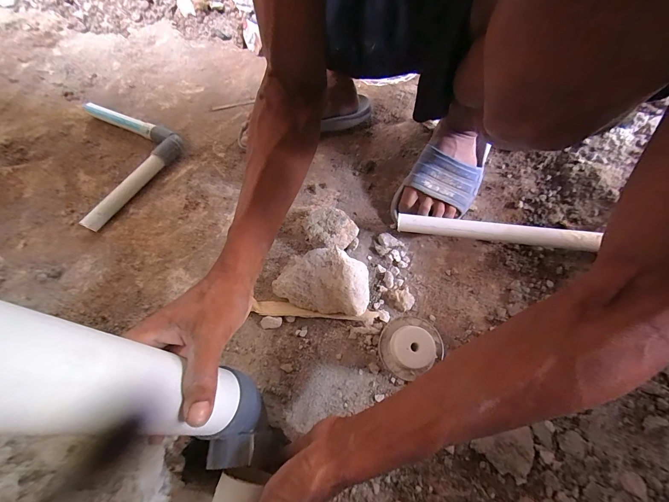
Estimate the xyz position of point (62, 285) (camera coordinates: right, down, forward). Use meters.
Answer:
(-0.415, 0.052, 0.456)

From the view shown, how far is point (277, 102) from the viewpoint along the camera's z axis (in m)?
0.334

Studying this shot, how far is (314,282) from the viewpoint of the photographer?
0.412 m

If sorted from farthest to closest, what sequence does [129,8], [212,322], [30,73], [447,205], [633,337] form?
1. [129,8]
2. [30,73]
3. [447,205]
4. [212,322]
5. [633,337]

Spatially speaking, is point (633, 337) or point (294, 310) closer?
point (633, 337)

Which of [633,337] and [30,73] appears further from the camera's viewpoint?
[30,73]

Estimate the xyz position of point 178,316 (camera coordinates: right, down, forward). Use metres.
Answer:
(-0.131, 0.055, 0.251)

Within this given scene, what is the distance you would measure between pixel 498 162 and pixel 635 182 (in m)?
0.410

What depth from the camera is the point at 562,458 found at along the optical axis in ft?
1.034

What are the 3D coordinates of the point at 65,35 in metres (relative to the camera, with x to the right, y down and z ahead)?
(-0.699, -0.559, 0.776)

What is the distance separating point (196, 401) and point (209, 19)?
94.7 cm

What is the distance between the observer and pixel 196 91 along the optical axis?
68.0 centimetres

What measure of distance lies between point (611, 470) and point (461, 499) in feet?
0.479

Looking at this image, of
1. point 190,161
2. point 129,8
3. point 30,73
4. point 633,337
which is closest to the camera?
point 633,337

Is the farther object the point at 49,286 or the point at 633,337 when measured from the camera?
the point at 49,286

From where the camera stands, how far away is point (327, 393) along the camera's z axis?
37.4 cm

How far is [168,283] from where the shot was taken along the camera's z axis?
458 mm

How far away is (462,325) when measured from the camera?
0.412 meters

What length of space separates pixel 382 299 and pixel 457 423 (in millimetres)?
224

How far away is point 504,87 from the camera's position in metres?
0.165

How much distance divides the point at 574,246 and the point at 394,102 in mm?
450

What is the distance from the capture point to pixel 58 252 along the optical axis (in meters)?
0.485

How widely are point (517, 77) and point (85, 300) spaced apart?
1.877 feet
